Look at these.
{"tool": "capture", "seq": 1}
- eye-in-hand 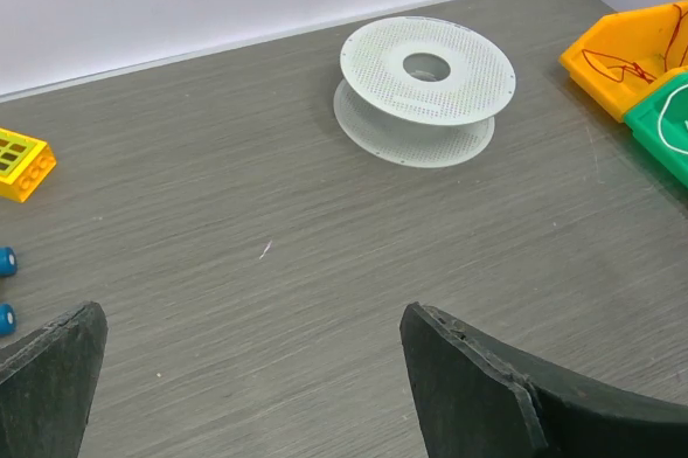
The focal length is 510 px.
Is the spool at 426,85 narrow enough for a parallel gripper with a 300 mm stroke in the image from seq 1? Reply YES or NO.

YES

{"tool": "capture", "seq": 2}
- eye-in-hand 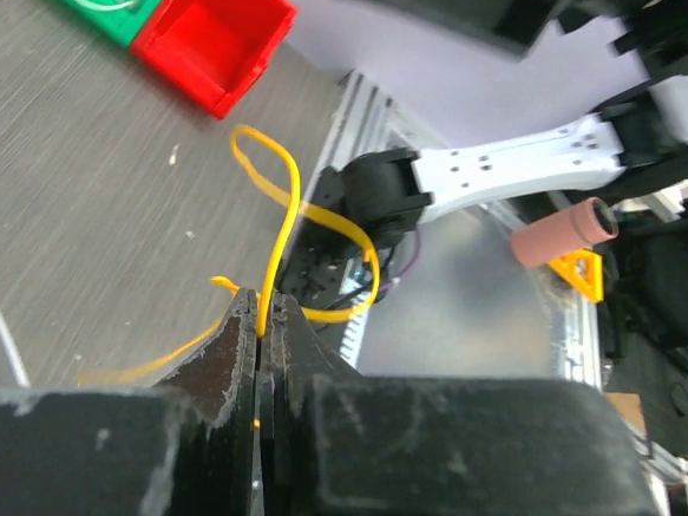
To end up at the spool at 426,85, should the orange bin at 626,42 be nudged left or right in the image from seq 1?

left

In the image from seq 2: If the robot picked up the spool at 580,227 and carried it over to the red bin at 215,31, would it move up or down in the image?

up

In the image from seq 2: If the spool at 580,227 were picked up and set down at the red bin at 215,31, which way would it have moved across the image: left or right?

left

